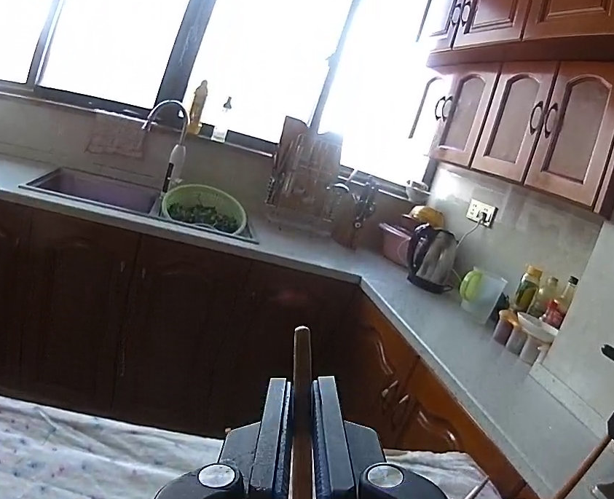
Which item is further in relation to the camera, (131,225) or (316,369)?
(316,369)

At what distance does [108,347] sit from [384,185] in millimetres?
1453

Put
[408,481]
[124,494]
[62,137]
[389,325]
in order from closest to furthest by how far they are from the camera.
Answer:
[408,481] → [124,494] → [389,325] → [62,137]

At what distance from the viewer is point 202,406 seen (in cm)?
149.3

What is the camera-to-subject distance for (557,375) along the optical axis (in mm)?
989

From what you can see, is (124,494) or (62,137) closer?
(124,494)

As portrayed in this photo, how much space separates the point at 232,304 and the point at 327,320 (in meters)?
0.324

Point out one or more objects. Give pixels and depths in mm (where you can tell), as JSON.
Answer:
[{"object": "kettle", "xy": [432, 249], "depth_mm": 1593}, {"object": "sink", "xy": [93, 183], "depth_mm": 1571}, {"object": "wooden chopstick", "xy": [301, 498]}, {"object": "white dotted cloth", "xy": [28, 469], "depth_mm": 390}]

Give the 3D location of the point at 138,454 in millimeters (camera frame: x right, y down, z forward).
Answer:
(-210, 252, 490)

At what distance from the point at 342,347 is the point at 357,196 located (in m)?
0.640

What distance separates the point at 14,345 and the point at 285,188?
1166mm

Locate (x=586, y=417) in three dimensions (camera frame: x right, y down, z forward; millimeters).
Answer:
(663, 382, 855)

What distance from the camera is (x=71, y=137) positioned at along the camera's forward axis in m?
1.629

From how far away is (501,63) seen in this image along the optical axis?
140.9 centimetres

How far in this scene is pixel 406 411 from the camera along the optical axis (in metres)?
1.054

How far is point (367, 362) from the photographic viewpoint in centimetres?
130.4

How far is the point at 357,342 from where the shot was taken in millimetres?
1388

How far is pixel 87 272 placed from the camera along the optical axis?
126.6cm
